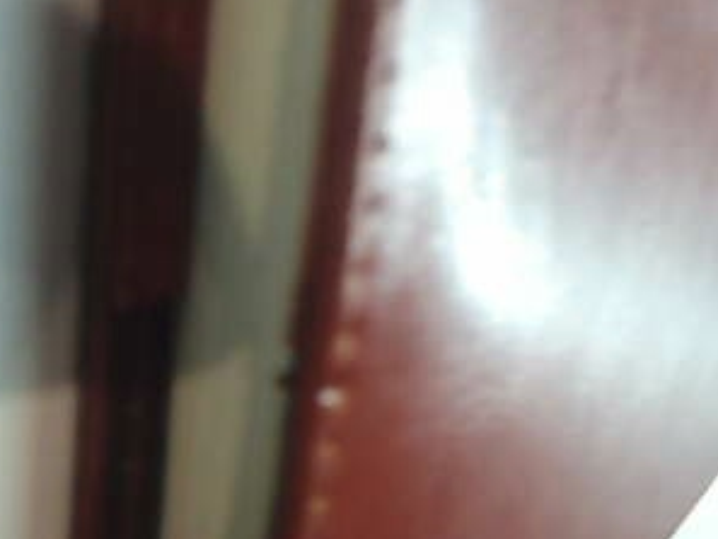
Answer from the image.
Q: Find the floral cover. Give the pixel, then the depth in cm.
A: I don't see any floral cover in this image.
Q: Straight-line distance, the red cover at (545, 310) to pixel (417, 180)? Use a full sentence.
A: The segment joining the red cover at (545, 310) and pixel (417, 180) has a length of 3.3 centimetres.
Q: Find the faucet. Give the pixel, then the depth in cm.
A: I can't find the faucet in this picture.
